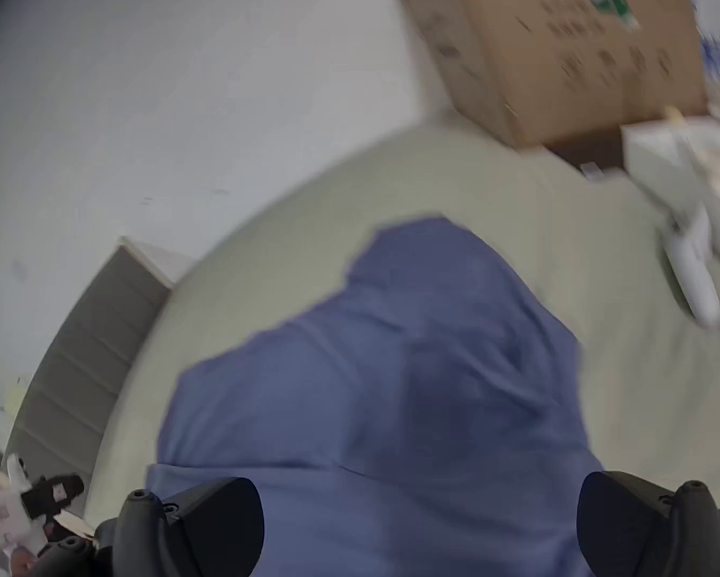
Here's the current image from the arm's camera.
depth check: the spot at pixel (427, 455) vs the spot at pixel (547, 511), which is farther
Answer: Seen from the camera, of the spot at pixel (427, 455) and the spot at pixel (547, 511) the further one is the spot at pixel (427, 455).
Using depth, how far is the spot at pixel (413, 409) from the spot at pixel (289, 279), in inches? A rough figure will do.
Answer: The spot at pixel (289, 279) lies at a distance from the spot at pixel (413, 409) of about 16 inches.
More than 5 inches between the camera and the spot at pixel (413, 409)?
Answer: yes
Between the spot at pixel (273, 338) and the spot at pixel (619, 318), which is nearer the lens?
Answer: From the camera's viewpoint, the closer of the spot at pixel (619, 318) and the spot at pixel (273, 338) is the spot at pixel (619, 318).
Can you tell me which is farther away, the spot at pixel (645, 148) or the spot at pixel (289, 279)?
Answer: Depth comparison of the spot at pixel (645, 148) and the spot at pixel (289, 279): the farther is the spot at pixel (289, 279).
